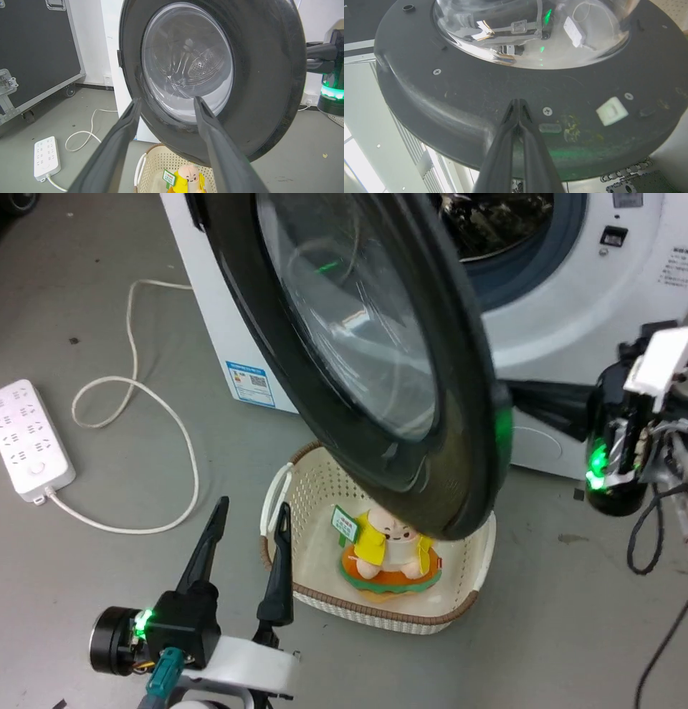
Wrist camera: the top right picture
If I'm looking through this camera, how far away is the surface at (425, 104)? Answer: 125 millimeters
